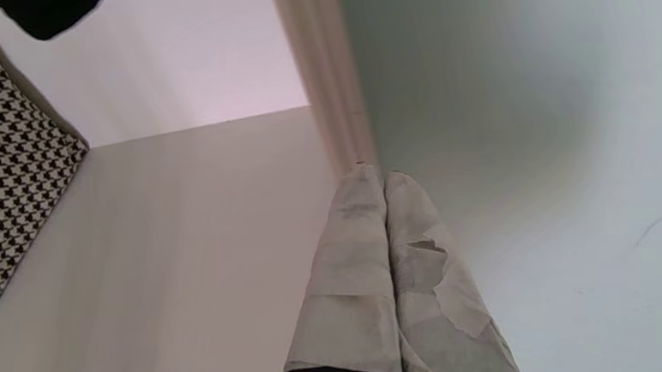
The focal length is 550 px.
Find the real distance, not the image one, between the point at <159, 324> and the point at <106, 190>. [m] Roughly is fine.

~0.30 m

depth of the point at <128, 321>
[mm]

~680 mm

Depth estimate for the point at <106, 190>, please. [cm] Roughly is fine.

~88 cm

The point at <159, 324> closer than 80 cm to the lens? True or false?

true

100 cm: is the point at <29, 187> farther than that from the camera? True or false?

false

